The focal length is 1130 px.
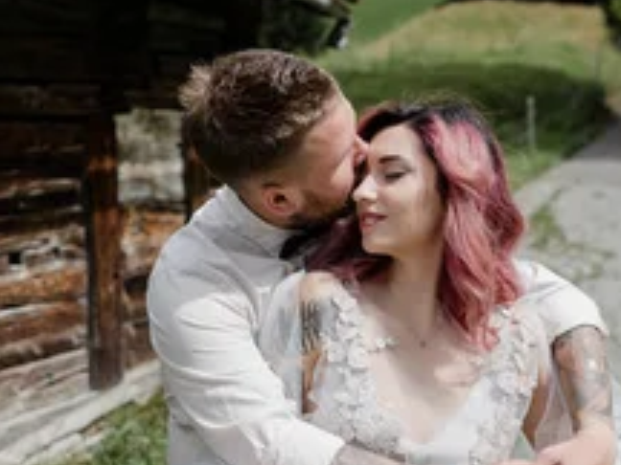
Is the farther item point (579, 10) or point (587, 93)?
point (579, 10)

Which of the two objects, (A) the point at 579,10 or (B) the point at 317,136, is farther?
(A) the point at 579,10

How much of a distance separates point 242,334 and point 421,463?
0.41 meters

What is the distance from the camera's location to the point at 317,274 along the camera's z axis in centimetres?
212

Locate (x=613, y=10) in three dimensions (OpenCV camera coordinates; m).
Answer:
(8.85, -6.51, 33.01)

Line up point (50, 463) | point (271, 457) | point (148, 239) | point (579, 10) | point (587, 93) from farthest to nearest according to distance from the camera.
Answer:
point (579, 10) → point (587, 93) → point (148, 239) → point (50, 463) → point (271, 457)

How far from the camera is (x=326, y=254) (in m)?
2.16

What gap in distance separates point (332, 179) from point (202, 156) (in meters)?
0.24

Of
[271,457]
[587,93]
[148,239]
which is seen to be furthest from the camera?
[587,93]

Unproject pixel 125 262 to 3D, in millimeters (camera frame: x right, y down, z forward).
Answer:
(-1143, 186, 6919)

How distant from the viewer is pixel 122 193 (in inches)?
271

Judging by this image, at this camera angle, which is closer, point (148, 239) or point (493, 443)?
point (493, 443)

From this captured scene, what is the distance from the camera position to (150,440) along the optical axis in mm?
5675

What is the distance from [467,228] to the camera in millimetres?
2066

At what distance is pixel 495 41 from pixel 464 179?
35961mm

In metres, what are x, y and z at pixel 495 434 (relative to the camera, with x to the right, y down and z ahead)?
(0.35, 0.38, 2.13)

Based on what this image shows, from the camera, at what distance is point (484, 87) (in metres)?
25.7

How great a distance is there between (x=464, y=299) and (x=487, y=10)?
42.9 m

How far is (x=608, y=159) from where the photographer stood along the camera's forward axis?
19.7m

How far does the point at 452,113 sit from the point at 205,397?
2.30 ft

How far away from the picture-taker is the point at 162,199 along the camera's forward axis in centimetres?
740

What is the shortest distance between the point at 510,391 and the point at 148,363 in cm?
520

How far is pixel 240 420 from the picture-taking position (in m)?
1.92
